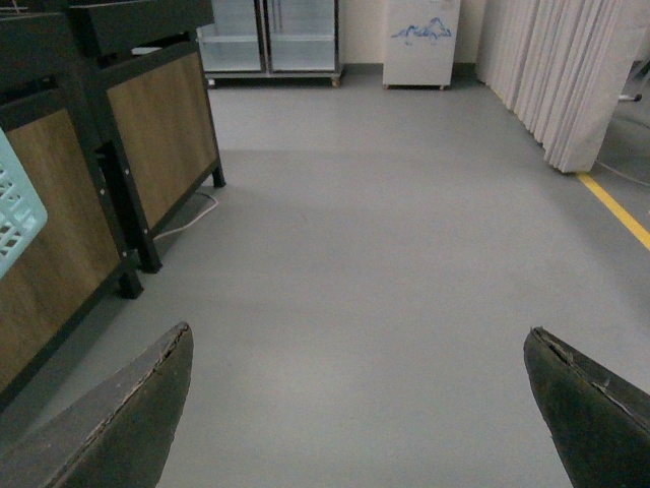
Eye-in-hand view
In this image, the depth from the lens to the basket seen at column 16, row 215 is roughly 57.2 cm.
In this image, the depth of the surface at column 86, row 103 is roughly 97.6 cm.
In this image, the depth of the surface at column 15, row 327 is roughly 79.0 cm.
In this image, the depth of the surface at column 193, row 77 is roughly 150.7 cm.
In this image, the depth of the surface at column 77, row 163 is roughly 95.6 cm.
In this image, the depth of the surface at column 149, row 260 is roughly 123.9 cm.
